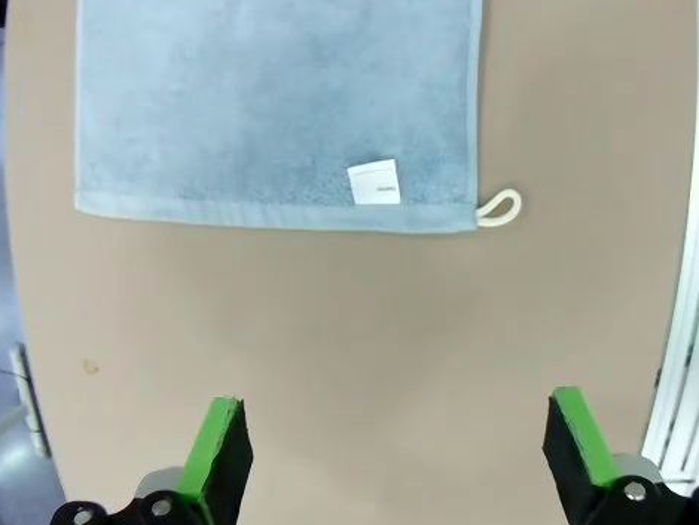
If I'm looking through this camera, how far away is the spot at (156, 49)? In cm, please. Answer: around 38.5 centimeters
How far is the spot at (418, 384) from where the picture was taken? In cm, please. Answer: around 39.6 centimeters
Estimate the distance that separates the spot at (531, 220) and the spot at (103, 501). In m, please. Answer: around 0.551 meters
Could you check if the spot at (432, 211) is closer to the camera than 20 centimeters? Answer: no
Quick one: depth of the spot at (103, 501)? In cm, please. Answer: around 54.4 centimeters
